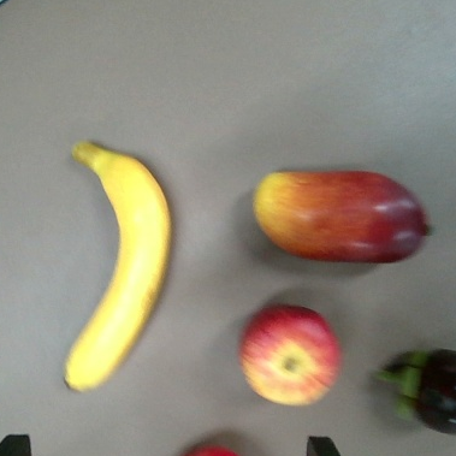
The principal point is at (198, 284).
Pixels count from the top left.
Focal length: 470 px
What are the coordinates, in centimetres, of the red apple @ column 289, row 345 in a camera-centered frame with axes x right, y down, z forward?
6.1, 4.1, 31.3

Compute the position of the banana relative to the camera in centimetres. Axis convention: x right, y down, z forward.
-6.3, 3.2, 34.6

